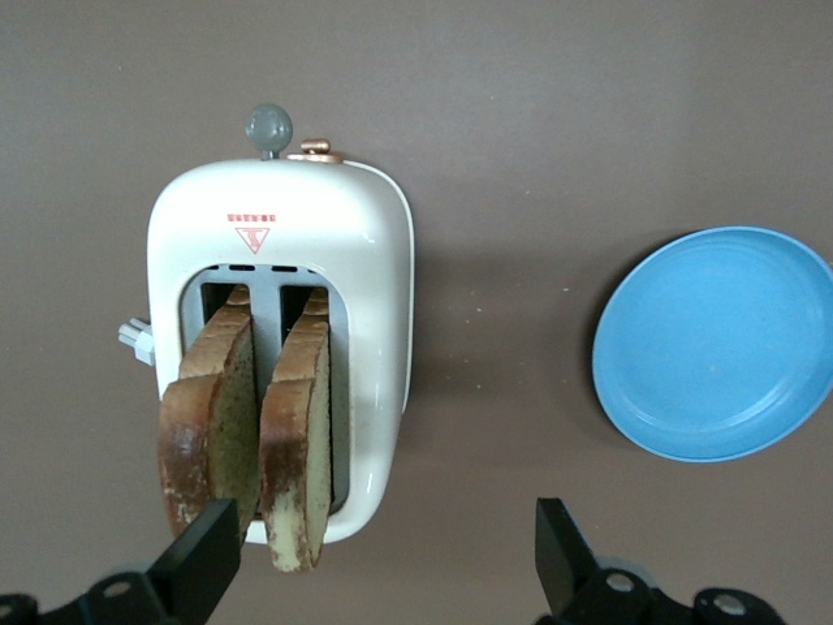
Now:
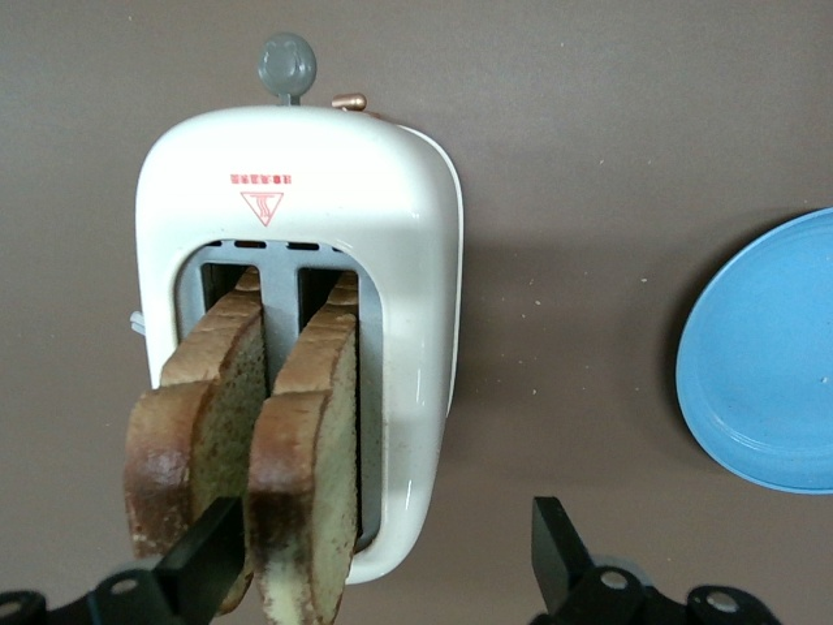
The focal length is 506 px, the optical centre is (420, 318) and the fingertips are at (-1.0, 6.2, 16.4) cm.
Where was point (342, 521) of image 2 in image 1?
[321, 485]
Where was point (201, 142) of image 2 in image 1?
[203, 189]
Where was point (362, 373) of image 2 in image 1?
[333, 367]
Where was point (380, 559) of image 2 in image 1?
[350, 519]
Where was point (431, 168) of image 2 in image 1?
[384, 206]
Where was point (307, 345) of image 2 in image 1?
[294, 346]
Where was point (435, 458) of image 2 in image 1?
[393, 437]
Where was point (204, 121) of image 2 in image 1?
[205, 173]
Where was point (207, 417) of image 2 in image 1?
[217, 401]
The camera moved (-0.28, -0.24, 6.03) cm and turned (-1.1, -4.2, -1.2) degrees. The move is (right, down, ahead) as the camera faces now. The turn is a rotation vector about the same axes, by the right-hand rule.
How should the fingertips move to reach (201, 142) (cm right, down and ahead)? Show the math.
In image 1: (203, 189)
Lens distortion: small
Without the rotation = (203, 189) rotated by (1.1, 4.2, 1.2) degrees = (247, 178)
Disparity in x = 247 - 201 = 46 px
Pixels from centre = 247 - 420 = -173 px
Depth = (focal length * move right - pixels from centre * move ahead) / disparity = (506 * (-0.28) - (-173) * 6.03) / 46 = (-141.68 - (-1043.19)) / 46 = 901.51 / 46 = 19.6 cm
Right of the camera: about -8.6 cm
Down from the camera: about -6.8 cm
Offset = (right, down, depth) - fingertips = (-8.6, -6.8, 19.6) - (-1.0, 6.2, 16.4) = (-7.6, -13.0, 3.2) cm
Between the fingers? no
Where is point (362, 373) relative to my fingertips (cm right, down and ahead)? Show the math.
In image 1: (333, 367)
Lens distortion: small, but the point shifts too little to triangulate reliably
Estimated depth: about 21.4 cm
Right of the camera = (x - centre x) * depth / focal length = (362 - 420) * 21.4 / 506 = -2.5 cm
Down from the camera = (y - centre y) * depth / focal length = (373 - 318) * 21.4 / 506 = 2.3 cm
Offset = (right, down, depth) - fingertips = (-2.5, 2.3, 21.4) - (-1.0, 6.2, 16.4) = (-1.5, -3.9, 5.0) cm
Between the fingers? no
